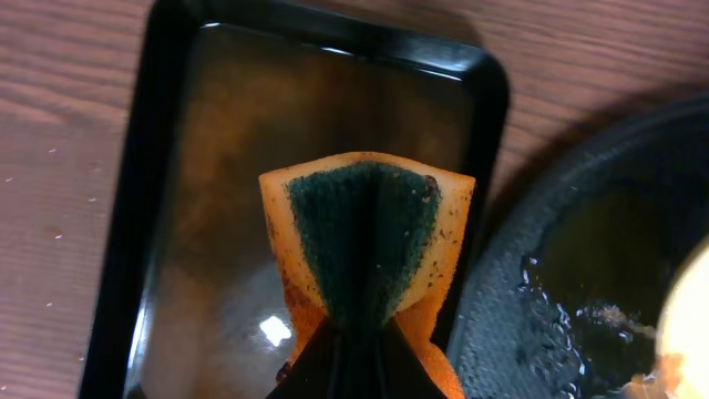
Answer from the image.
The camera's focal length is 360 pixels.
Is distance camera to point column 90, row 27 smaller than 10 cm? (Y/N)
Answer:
N
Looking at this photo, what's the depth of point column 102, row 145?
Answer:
21.5 cm
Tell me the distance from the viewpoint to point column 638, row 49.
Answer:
22.3 cm
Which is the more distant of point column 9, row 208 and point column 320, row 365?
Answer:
point column 9, row 208
